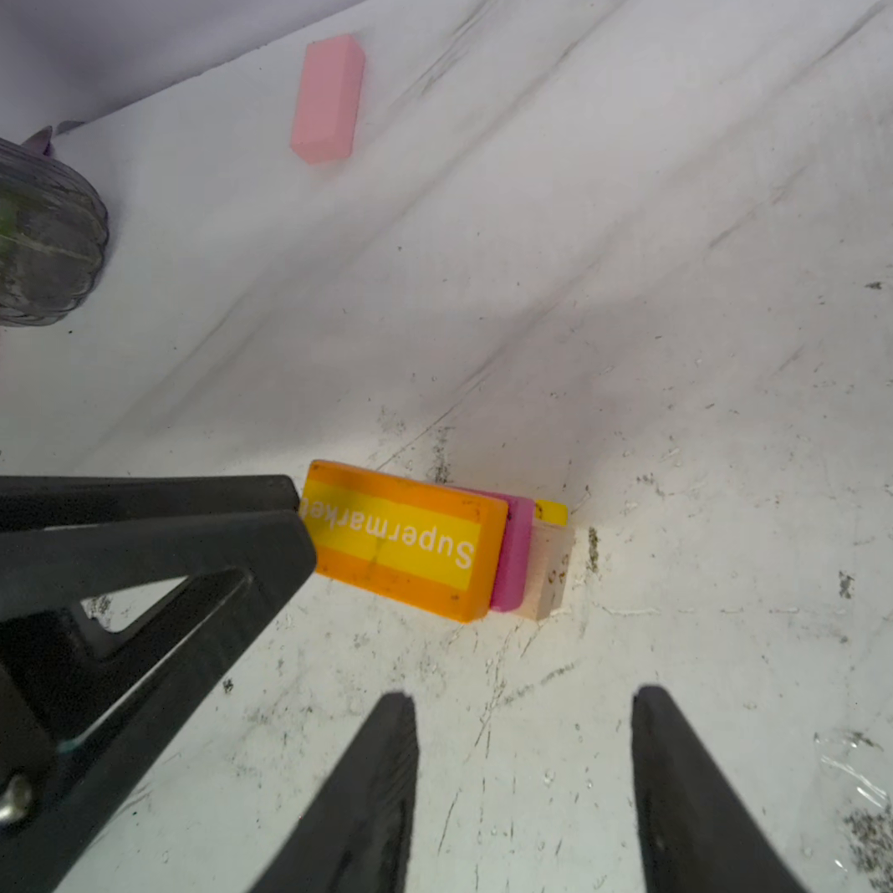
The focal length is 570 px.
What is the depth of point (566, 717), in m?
0.205
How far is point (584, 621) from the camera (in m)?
0.210
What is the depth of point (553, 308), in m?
0.242
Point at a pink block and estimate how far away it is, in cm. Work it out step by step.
Position in the image: (334, 61)
Edges: (319, 163), (337, 36)
Size in the image = sqrt((337 - 319)**2 + (163 - 36)**2) = 128 px
Physical size ~ 6.5 cm
Depth = focal length * physical size / size in the image = 570 * 6.5 / 128 = 28.9 cm
